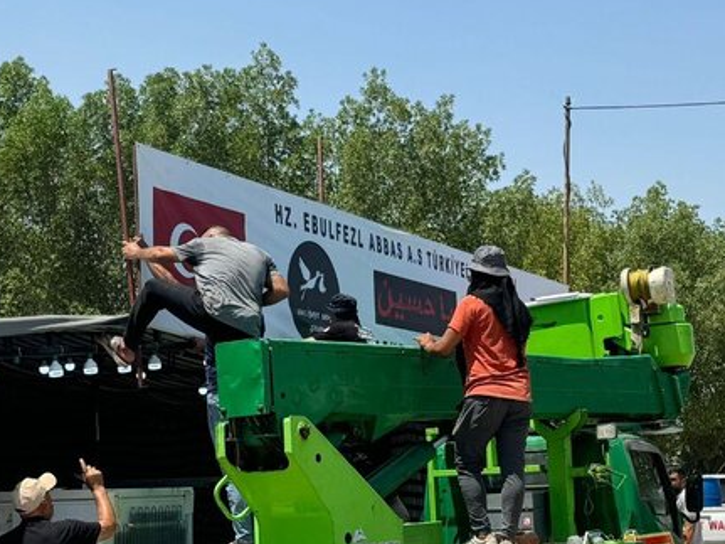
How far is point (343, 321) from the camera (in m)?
7.781
